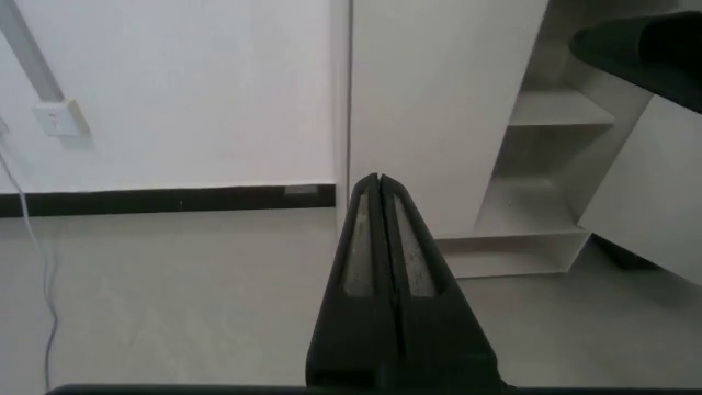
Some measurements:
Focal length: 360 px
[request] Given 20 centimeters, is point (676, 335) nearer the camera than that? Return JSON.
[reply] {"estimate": false}
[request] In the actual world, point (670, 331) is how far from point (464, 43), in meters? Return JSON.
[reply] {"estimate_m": 0.618}
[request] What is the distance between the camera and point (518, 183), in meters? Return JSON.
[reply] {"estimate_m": 0.658}
